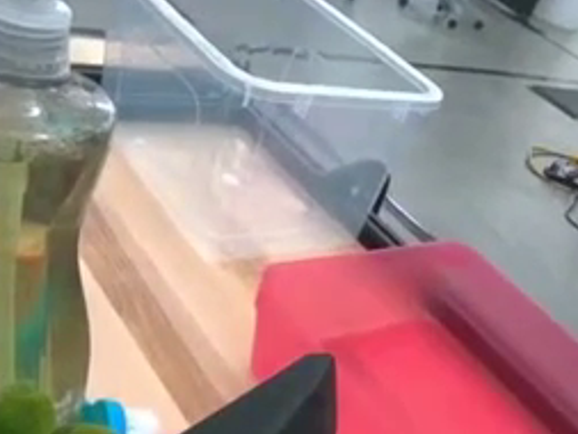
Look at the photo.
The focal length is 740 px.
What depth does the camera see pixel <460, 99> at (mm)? 4114
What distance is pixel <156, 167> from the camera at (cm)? 61.1
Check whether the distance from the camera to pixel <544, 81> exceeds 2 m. yes
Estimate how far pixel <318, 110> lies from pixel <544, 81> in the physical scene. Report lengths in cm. 478.3
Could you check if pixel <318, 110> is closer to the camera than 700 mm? yes
